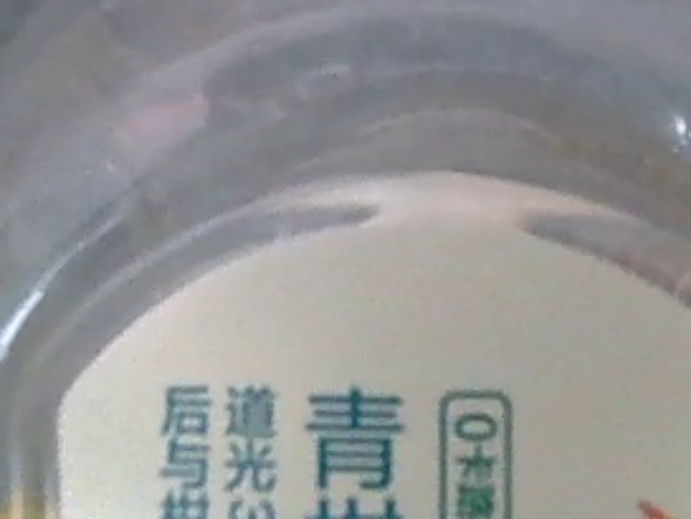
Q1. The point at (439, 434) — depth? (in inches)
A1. 2

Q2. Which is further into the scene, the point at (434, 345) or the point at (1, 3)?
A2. point at (1, 3)

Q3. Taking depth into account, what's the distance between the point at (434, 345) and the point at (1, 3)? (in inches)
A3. 11

